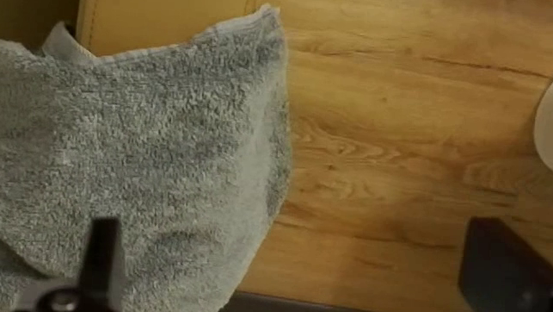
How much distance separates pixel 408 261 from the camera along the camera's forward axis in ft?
4.078

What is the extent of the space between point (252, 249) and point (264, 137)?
0.267 ft

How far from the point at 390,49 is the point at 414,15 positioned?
6.6 cm

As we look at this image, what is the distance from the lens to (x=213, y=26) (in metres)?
0.382

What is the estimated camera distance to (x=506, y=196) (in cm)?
123.3

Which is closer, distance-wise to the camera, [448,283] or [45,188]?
[45,188]

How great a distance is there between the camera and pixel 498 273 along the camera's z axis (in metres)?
0.152

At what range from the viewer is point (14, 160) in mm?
361

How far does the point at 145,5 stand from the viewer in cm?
37.6

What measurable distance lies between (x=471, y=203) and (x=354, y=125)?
0.884 ft

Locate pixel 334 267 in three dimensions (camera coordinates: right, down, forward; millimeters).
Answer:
(108, 213, 1228)

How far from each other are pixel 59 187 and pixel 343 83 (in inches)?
33.10

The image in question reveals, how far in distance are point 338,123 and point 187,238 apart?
801 millimetres

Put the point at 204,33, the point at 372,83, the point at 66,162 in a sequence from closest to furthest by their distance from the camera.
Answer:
the point at 66,162, the point at 204,33, the point at 372,83

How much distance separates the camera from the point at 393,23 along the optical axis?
1.117m

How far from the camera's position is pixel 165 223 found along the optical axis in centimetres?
35.6

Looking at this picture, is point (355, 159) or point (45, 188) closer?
point (45, 188)

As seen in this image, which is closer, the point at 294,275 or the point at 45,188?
the point at 45,188

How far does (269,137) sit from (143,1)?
123mm

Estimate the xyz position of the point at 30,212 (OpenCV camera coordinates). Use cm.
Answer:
(-13.9, 3.2, 34.2)

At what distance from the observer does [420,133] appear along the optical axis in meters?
1.176

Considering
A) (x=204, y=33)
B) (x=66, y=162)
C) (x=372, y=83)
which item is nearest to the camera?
(x=66, y=162)

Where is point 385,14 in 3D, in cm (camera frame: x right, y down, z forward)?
(17.8, -23.6, 111.1)
